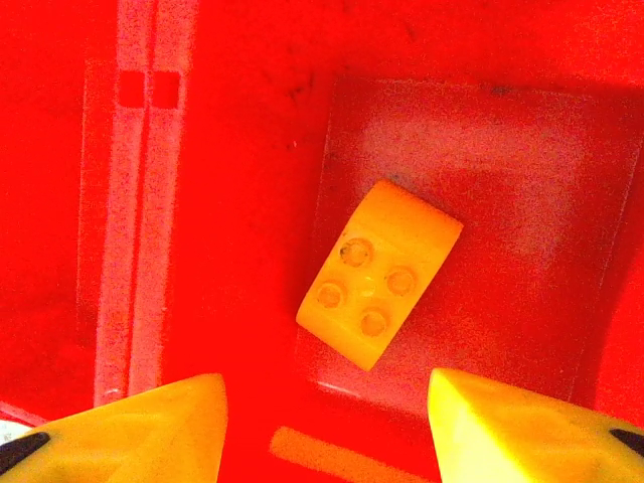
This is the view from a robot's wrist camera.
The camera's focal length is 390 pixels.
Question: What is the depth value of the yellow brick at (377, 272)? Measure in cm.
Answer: 12.2 centimetres or so.

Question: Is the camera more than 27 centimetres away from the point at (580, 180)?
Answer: nope

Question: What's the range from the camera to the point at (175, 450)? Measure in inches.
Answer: Close to 2.6 inches.

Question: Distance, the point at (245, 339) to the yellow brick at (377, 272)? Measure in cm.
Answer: roughly 4.6 centimetres

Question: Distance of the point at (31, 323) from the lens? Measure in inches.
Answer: Close to 6.4 inches.

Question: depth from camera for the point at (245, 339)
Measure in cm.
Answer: Roughly 12.0 centimetres.

